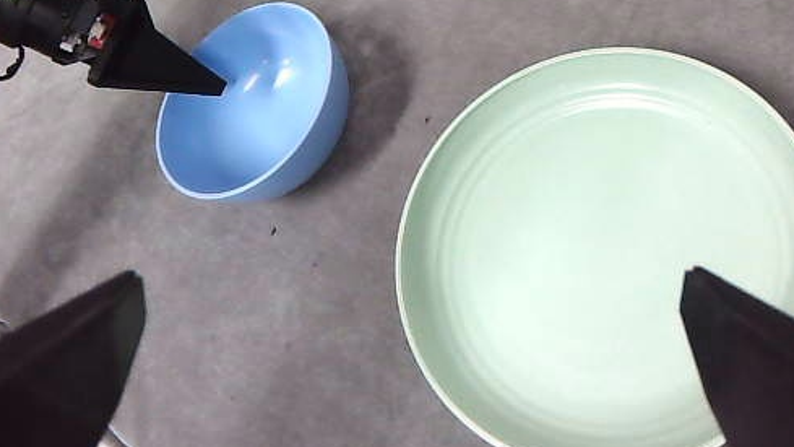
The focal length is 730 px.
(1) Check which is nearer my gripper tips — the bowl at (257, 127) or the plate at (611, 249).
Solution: The plate.
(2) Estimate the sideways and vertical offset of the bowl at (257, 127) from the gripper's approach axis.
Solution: Left 10.7 cm, down 11.7 cm.
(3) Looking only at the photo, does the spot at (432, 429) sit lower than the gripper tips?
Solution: Yes.
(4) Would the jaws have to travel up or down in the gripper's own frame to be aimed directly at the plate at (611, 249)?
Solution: Down.
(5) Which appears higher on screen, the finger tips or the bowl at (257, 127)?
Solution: The bowl at (257, 127).
